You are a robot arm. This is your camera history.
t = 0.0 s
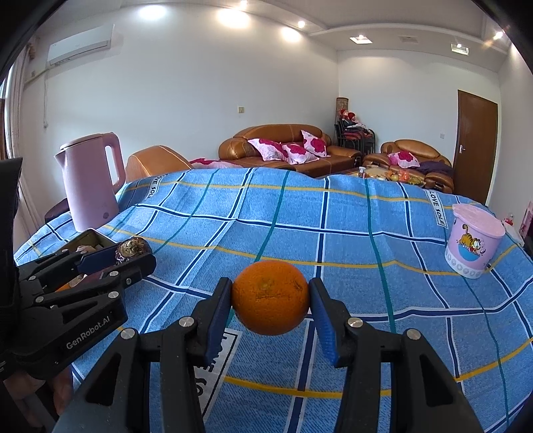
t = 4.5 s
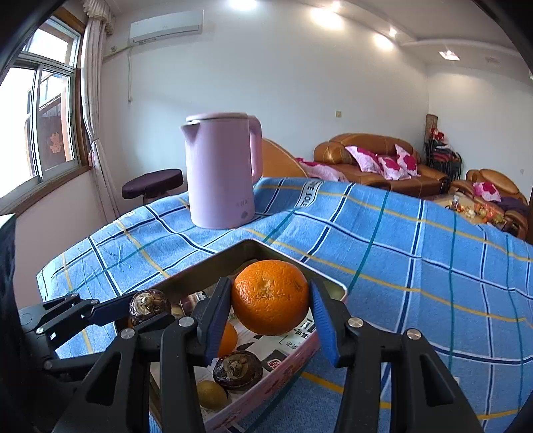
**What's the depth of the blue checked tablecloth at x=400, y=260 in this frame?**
1 foot

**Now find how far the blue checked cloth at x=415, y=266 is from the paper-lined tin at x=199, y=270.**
1 foot

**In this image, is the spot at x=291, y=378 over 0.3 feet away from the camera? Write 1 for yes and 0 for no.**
1

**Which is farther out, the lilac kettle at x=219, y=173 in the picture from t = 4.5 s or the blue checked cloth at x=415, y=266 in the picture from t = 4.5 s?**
the lilac kettle

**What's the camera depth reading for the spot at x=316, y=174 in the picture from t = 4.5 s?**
5 feet

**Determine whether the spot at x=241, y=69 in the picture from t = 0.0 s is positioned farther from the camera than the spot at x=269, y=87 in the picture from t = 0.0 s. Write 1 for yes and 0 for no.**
0

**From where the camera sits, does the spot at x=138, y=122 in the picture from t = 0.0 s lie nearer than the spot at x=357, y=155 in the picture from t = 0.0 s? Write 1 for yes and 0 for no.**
1

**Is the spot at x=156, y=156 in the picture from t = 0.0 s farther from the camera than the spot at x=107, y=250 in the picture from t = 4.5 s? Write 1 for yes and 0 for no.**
1

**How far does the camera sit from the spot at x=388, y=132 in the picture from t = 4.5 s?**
9 feet

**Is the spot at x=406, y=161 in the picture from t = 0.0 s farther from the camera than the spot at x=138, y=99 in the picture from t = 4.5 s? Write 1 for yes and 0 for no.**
1

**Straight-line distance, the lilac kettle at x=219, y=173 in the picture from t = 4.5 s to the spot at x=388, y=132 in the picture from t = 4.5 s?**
11 feet

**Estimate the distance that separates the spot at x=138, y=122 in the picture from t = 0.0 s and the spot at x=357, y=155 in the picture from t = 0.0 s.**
10 feet

